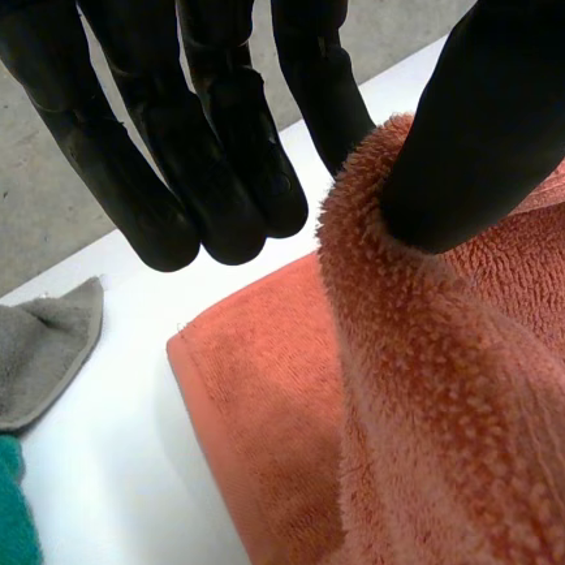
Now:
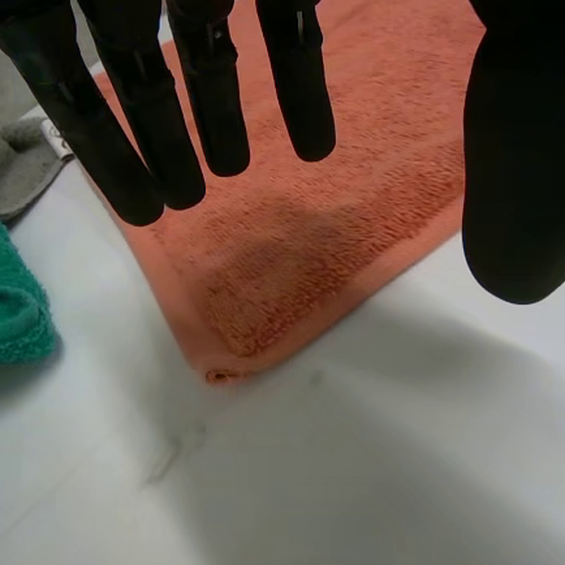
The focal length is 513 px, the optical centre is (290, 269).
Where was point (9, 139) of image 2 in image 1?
[41, 316]
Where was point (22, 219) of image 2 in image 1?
[36, 428]
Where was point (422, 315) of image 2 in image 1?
out of view
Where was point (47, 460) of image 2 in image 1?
out of view
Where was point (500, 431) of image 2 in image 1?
out of view
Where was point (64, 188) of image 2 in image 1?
[83, 393]
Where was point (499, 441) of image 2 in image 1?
out of view
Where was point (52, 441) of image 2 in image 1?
out of view
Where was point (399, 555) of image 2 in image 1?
out of view
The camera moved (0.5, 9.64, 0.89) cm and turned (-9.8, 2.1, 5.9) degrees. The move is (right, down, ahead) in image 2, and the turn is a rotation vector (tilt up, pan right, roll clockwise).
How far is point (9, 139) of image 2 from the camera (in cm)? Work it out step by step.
In image 1: (41, 316)
Lens distortion: small
With the camera's turn undone = (41, 316) rotated by (9.8, -2.1, -5.9) degrees = (20, 255)
Shift in y = 255 - 139 = 116 px
Pixels from centre = 255 - 269 = -14 px
Depth = (focal length * move down - pixels from centre * move ahead) / shift = (513 * 9.64 - (-14) * 0.89) / 116 = (4945.32 - (-12.46)) / 116 = 4957.78 / 116 = 42.7 cm
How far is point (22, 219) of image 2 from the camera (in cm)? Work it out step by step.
In image 1: (36, 428)
Lens distortion: small
With the camera's turn undone = (36, 428) rotated by (9.8, -2.1, -5.9) degrees = (36, 363)
Shift in y = 363 - 219 = 144 px
Pixels from centre = 363 - 269 = 94 px
Depth = (focal length * move down - pixels from centre * move ahead) / shift = (513 * 9.64 - 94 * 0.89) / 144 = (4945.32 - 83.66) / 144 = 4861.66 / 144 = 33.8 cm
